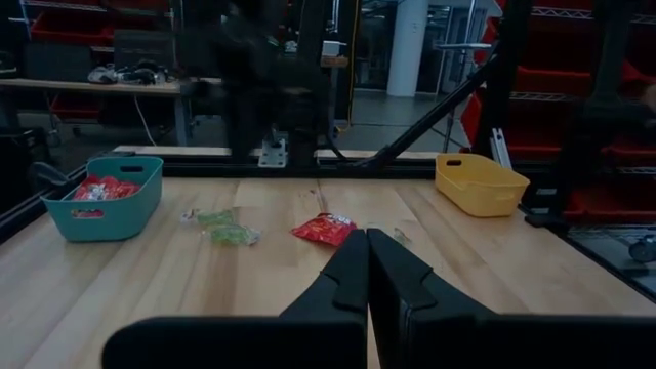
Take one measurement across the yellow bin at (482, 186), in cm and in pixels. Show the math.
Actual size ≈ 15.6 cm
Edges: (435, 164), (516, 205)
Apparent size = sqrt((516 - 435)^2 + (205 - 164)^2) = 91 px
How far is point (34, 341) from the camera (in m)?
0.265
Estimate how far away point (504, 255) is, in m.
0.425
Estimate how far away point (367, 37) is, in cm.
505.7
